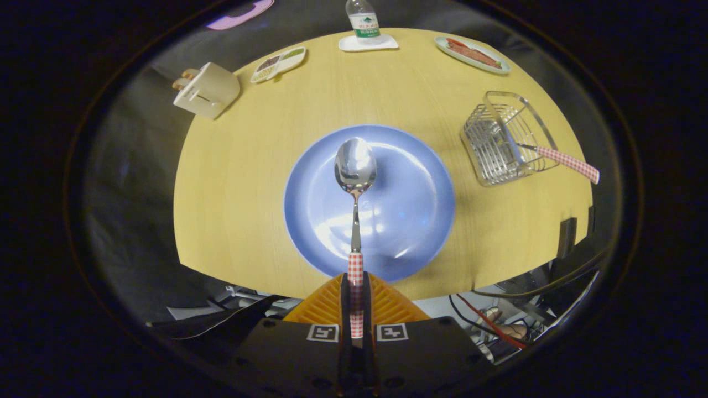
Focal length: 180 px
Q: Compare the depth of the blue plate seen at (421, 220) and the round wooden table seen at (248, 182); which is closer to the camera?
A: The blue plate
Q: Compare the depth of the spoon seen at (355, 177) and the surface at (204, 172); which is closer to the camera?
A: The spoon seen at (355, 177)
Q: Compare the depth of the surface at (491, 207) and the surface at (322, 108); which is closer to the camera?
A: The surface at (491, 207)
Q: Compare the depth of the surface at (440, 265) and the surface at (418, 90); which is closer to the camera?
A: The surface at (440, 265)
Q: Compare the depth of the surface at (479, 252) and the surface at (232, 243); which is closer to the camera?
A: The surface at (479, 252)
